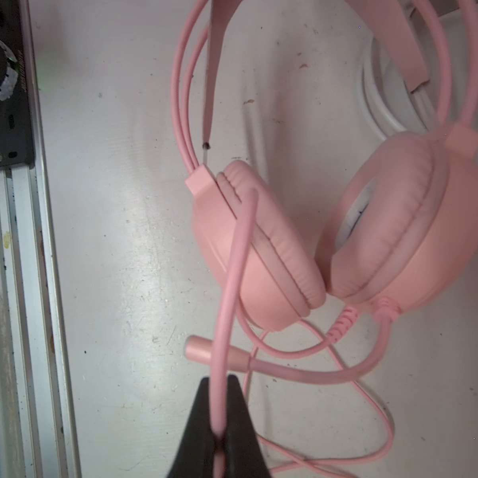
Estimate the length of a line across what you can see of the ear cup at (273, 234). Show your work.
Actual size ≈ 8.9 cm
Edges: (230, 163), (317, 307)
Apparent size = sqrt((317 - 230)^2 + (307 - 163)^2) = 168 px
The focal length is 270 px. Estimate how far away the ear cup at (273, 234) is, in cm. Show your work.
Depth = focal length * actual size / apparent size = 270 * 8.9 / 168 = 14.3 cm
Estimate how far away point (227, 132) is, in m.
0.283
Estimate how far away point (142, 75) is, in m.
0.295
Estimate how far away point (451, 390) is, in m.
0.253
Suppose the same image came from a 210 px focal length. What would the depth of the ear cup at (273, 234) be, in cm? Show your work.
Depth = focal length * actual size / apparent size = 210 * 8.9 / 168 = 11.1 cm
